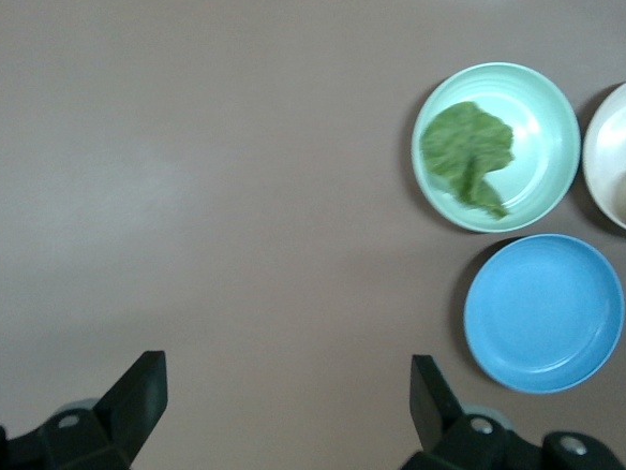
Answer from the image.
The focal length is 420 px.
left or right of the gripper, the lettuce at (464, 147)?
right
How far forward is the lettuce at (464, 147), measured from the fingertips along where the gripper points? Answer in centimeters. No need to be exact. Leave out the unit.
35
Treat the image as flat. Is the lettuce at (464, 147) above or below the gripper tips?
above
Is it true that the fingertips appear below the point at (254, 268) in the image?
yes
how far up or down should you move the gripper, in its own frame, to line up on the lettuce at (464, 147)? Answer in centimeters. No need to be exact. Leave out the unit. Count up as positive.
12
